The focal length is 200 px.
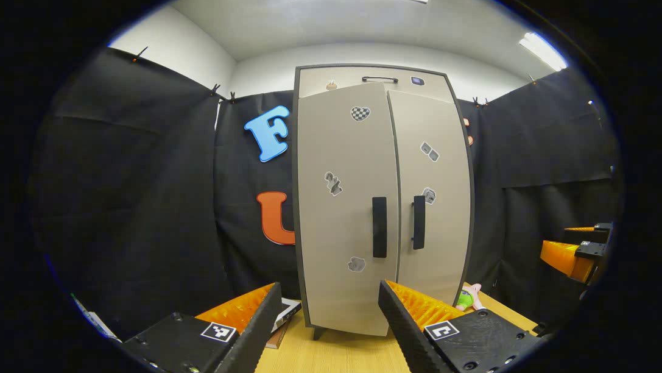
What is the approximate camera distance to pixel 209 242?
2.723 feet

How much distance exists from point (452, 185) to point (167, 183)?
107.5 centimetres

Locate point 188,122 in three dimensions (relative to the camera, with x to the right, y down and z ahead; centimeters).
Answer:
(-73.3, -39.1, 75.9)

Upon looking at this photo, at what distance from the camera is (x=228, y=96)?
104.3 centimetres

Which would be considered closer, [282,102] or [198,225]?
[198,225]

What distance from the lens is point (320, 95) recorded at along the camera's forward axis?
0.45 m

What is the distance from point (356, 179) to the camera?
1.349ft

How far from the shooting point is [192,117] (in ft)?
2.56

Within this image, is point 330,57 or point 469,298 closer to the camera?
point 469,298

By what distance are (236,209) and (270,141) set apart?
1.503 feet

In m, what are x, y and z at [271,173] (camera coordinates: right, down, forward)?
(-0.322, -0.083, 1.017)

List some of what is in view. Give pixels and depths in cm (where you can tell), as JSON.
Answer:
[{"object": "worktop", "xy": [341, 362]}, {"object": "shoe cabinet", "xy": [381, 203], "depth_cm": 38.2}]

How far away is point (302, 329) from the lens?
1.784ft

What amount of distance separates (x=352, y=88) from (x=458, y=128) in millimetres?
310

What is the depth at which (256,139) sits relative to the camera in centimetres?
102.2

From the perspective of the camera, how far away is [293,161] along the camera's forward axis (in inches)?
18.59

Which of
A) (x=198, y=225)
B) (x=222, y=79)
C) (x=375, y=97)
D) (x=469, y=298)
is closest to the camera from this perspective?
(x=375, y=97)

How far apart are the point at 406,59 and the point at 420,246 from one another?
2.01 m
